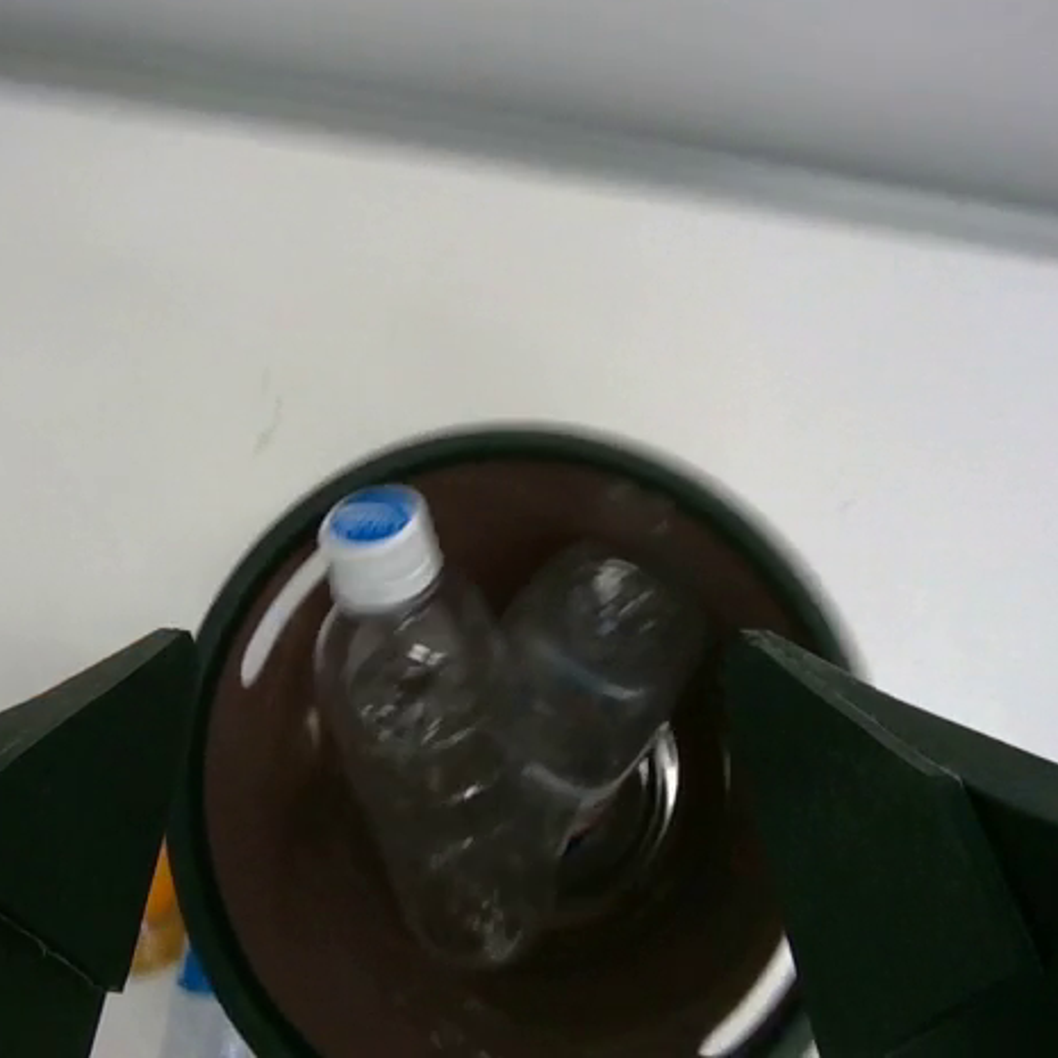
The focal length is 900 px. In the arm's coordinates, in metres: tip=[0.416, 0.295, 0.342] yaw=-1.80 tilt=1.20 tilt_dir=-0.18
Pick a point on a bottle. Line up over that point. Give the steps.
Bottle: at (415, 676)
Spot straight below the gripper: (521, 752)
Offset right in the picture ≈ -0.028 m
Offset up in the picture ≈ 0.017 m
Picture right, in the arm's axes = (cos(yaw), sin(yaw)) = (cos(-1.80), sin(-1.80)) = (-0.227, -0.974)
Picture up, in the arm's axes = (-sin(yaw), cos(yaw)) = (0.974, -0.227)
Move = offset right * picture right + offset up * picture up = -0.028 * (-0.227, -0.974) + 0.017 * (0.974, -0.227) = (0.023, 0.023) m
Goal = tip + move = (0.416, 0.295) + (0.023, 0.023) = (0.439, 0.318) m
Distance to move = sqrt(0.023^2 + 0.023^2) = 0.033 m
Lined up before the move (within 0.02 m)? 0.033 >= 0.02, so no
